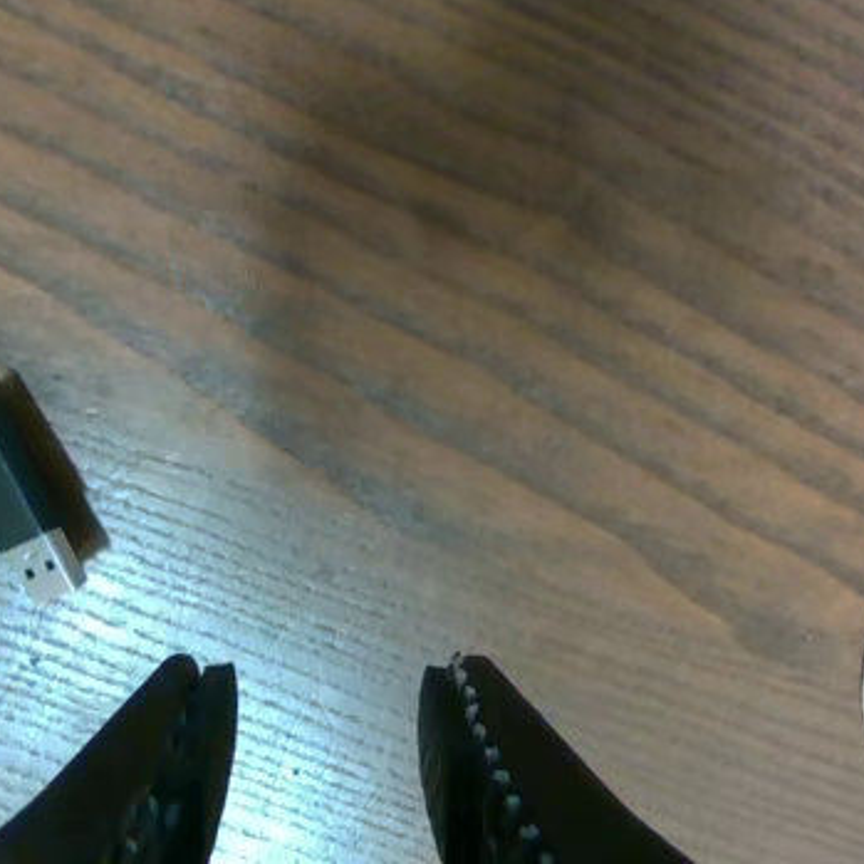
Prompt: Lateral shift needed to align the end effector with the black USB plug @ (x=3, y=446)?
(a) right 6 centimeters (b) left 6 centimeters
Response: b

Prompt: How far must the jaws travel forward to reach the level of the black USB plug @ (x=3, y=446)?
(a) 9 centimeters (b) 14 centimeters (c) 20 centimeters (d) 6 centimeters
Response: d

